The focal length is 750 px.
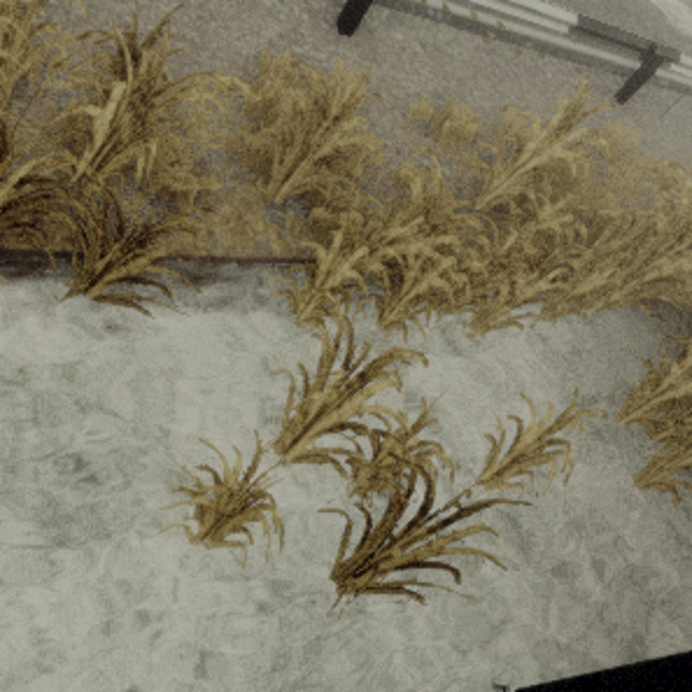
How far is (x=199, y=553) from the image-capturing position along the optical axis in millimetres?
4974

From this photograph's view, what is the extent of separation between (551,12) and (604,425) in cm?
546

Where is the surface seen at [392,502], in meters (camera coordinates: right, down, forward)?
(0.28, 0.89, 4.23)

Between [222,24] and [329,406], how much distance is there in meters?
4.46

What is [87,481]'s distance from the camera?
4.94 m

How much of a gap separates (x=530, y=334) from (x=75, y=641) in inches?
198

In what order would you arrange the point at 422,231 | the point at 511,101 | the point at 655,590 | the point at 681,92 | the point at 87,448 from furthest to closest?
the point at 681,92 → the point at 511,101 → the point at 655,590 → the point at 422,231 → the point at 87,448

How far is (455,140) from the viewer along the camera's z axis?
8.10m

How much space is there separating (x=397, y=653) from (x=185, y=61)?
5.28 metres

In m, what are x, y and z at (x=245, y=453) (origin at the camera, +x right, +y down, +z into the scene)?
(-0.70, 0.78, 5.51)

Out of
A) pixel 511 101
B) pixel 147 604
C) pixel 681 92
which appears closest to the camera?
pixel 147 604

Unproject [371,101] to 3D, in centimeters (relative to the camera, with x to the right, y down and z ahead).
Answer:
(31, -257, 793)

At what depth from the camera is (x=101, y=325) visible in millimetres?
5550

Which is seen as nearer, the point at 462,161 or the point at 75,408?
the point at 75,408

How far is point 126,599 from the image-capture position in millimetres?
4646

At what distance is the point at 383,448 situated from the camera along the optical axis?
5.21m

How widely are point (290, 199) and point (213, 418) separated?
2.14 metres

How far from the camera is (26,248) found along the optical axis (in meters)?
5.38

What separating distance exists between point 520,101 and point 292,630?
7.32 m

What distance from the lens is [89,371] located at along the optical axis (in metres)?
5.36

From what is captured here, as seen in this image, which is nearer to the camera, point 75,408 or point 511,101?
point 75,408

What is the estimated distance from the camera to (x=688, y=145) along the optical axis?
11.5 m

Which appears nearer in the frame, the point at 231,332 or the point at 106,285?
the point at 106,285
